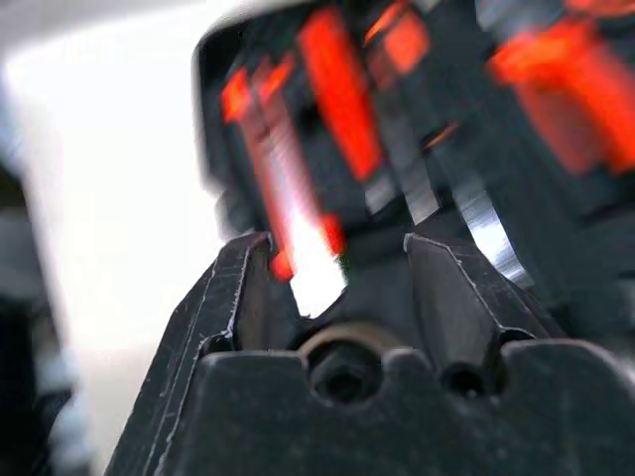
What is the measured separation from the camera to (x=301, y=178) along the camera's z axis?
0.180 m

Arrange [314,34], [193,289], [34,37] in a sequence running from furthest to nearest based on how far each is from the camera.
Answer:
[34,37], [314,34], [193,289]

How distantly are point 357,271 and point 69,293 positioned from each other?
0.471 ft

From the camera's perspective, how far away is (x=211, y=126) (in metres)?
0.195

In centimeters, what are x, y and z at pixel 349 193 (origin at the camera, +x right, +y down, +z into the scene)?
(1.6, -1.9, 17.5)

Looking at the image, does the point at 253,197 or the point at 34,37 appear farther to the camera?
the point at 34,37

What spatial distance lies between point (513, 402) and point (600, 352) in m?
0.019

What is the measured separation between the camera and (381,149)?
0.180 metres

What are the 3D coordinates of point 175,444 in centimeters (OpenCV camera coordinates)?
(-1.8, 2.7, 5.1)

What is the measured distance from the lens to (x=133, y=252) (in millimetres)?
197

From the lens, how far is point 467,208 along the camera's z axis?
165mm

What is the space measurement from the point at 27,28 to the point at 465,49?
0.274m

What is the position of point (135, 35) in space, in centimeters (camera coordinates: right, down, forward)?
(-11.2, -12.6, 24.3)

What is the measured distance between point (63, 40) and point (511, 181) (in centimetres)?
27.9

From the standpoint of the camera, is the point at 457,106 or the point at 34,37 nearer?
the point at 457,106

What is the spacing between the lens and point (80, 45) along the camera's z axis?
0.806 ft

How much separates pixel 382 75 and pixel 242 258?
0.149m

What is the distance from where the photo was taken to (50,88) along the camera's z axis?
0.778 feet

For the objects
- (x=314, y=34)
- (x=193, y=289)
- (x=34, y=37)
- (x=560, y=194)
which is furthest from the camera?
(x=34, y=37)

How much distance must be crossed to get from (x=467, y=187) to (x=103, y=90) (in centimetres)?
21.3

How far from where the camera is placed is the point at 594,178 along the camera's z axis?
163 millimetres

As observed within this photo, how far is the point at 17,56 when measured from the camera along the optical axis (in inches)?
9.74
